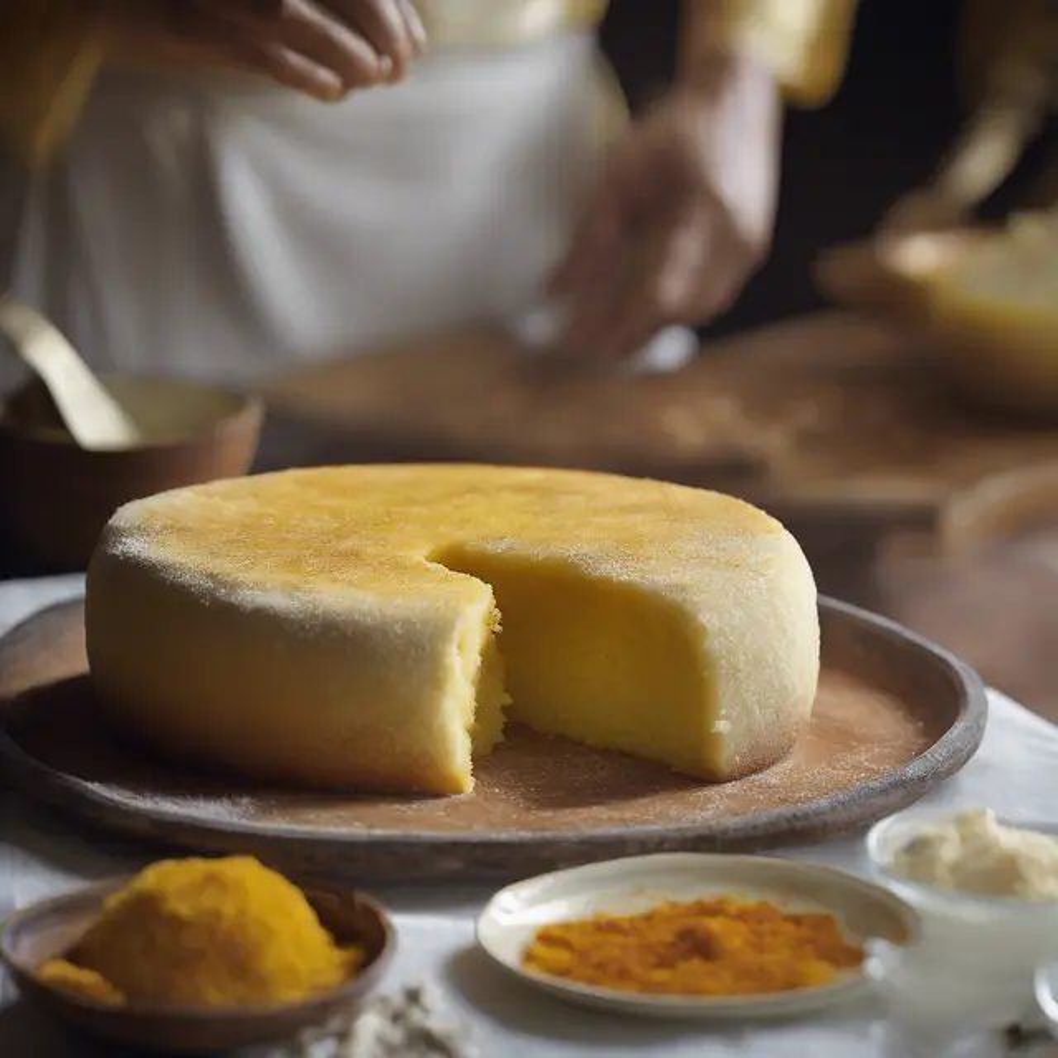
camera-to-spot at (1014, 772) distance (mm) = 918
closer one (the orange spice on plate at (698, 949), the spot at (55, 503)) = orange spice on plate at (698, 949)
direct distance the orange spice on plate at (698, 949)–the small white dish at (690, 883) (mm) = 37
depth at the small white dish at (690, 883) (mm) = 803
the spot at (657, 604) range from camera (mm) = 918
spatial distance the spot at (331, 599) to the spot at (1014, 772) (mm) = 225
